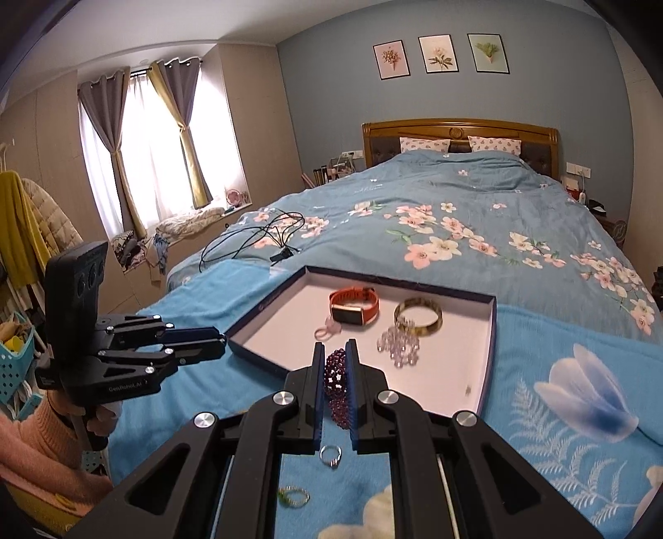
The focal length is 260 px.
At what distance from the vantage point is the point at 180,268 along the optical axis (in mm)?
983

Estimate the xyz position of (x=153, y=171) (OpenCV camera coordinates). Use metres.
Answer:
(-1.719, -1.111, 1.800)

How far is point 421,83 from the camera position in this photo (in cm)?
159.8

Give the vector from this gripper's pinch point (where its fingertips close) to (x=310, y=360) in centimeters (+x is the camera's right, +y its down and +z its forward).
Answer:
(-2.7, 4.9, 15.8)

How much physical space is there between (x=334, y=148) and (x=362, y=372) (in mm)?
2840

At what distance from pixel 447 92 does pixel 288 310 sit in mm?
2290

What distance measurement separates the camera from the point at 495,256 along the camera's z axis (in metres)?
0.54

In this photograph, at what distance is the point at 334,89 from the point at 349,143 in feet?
2.11

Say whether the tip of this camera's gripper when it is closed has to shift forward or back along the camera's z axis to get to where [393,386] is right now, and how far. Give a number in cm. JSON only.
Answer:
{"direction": "forward", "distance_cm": 10.8}

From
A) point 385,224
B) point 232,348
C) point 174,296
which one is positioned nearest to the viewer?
point 232,348

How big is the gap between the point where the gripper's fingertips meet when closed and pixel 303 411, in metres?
0.05

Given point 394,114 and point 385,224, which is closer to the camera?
point 385,224

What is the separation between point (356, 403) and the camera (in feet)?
0.26

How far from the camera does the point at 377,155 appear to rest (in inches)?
84.93

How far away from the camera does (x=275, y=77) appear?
2143 mm

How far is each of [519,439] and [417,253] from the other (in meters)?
0.46

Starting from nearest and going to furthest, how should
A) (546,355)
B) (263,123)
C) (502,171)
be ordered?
(546,355) → (502,171) → (263,123)

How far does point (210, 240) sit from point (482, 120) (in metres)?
2.60

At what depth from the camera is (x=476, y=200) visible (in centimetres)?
93.3

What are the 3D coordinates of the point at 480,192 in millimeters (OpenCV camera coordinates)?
(740, -475, 1061)

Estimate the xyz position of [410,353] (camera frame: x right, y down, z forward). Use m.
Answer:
(0.085, 0.073, 0.265)

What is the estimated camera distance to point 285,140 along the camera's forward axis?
256.3cm

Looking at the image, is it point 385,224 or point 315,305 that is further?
point 385,224

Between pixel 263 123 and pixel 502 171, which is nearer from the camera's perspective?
pixel 502 171

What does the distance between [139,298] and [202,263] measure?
1.32 m

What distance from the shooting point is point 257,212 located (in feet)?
4.06

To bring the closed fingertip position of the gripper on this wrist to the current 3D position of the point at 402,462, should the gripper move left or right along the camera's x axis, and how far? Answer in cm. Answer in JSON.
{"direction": "right", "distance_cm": 1.7}
